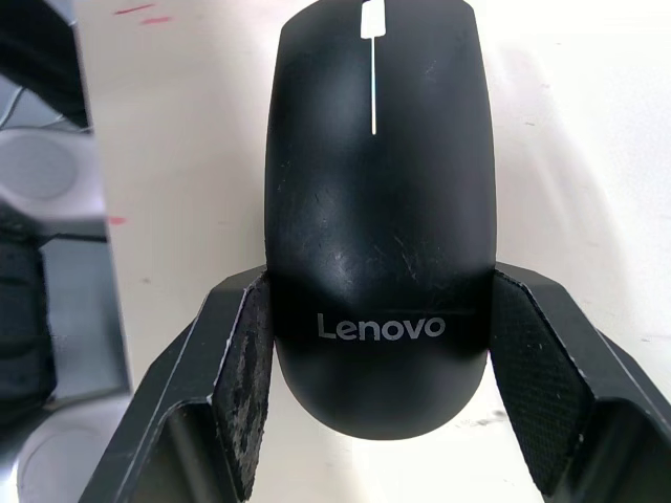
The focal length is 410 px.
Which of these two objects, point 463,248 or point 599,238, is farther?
point 599,238

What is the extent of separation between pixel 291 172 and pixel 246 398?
0.156 feet

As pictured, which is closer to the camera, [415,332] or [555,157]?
[415,332]

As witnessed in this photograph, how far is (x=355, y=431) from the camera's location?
0.09 meters

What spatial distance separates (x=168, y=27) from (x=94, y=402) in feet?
1.02

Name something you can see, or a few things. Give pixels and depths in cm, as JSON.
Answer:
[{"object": "cover", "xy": [377, 210], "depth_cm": 8.2}]

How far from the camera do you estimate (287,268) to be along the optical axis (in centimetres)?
8.8

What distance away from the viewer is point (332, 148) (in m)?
0.09

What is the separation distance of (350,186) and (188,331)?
0.04 m

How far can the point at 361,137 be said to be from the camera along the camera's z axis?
0.278ft

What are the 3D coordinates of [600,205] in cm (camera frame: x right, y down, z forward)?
(12.4, -2.0, 18.6)

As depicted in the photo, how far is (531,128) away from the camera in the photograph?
0.634 feet

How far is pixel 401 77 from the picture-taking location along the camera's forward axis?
0.282 feet

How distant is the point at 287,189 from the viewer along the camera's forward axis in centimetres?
9.0

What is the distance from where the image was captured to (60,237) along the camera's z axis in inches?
14.64

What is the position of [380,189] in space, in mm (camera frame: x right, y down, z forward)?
(9, -12, 83)

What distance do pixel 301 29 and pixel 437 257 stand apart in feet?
0.20

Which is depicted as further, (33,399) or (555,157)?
(33,399)
